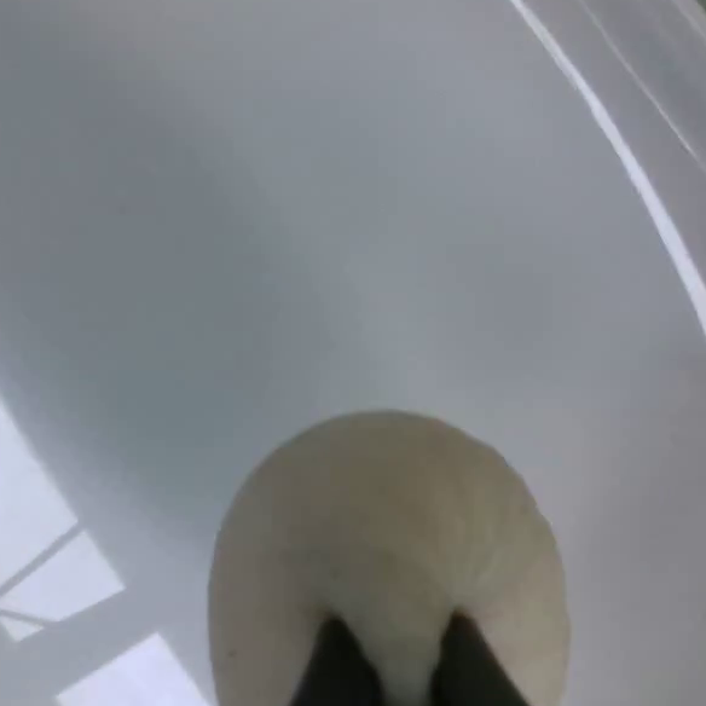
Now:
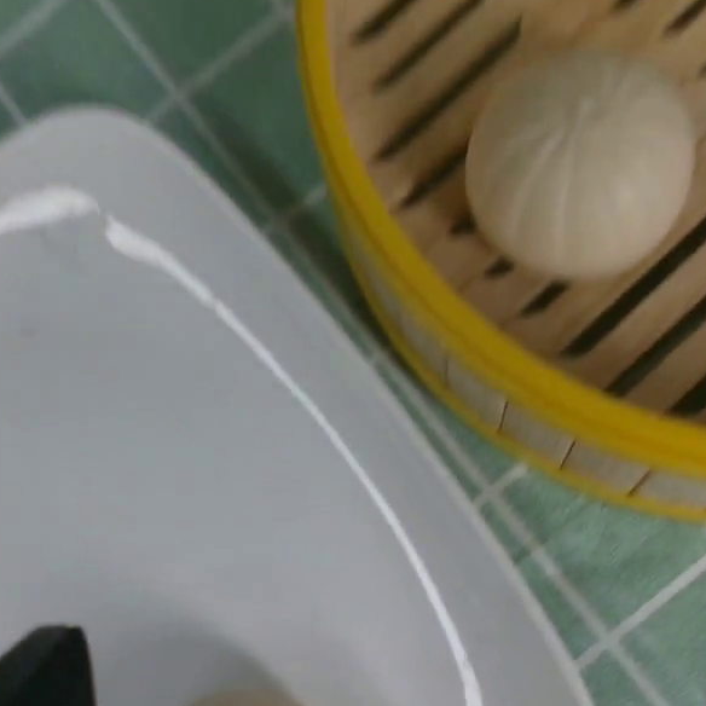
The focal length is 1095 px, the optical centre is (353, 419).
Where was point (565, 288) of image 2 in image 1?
out of view
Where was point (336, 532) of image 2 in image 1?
[511, 148]
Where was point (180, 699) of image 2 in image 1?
[287, 417]
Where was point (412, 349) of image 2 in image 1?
out of view
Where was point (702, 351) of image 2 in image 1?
out of view
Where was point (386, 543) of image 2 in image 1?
[596, 160]
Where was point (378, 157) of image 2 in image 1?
out of view
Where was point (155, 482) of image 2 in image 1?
[222, 89]
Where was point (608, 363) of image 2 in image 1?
out of view
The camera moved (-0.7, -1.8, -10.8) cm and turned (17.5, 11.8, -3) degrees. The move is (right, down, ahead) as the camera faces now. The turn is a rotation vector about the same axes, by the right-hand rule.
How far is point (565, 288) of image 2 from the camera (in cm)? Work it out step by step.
Match in image 1: out of view, so can't triangulate
Estimated depth ≈ 27.0 cm
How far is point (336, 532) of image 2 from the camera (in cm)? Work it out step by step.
Match in image 1: (511, 148)
Lens distortion: small
With the camera's turn undone = (511, 148) rotated by (-17.5, -11.8, 3) degrees = (286, 492)
Disparity in x = 286 − 336 = -50 px
Pixels from centre = 286 − 353 = -67 px
Depth = (focal length × move right − pixels from centre × move ahead) ÷ disparity = (1095 × (-0.7) − (-67) × (-10.8)) ÷ (-50) = (-766.5 − 723.6) ÷ (-50) = -1490.1 ÷ (-50) = 29.8 cm
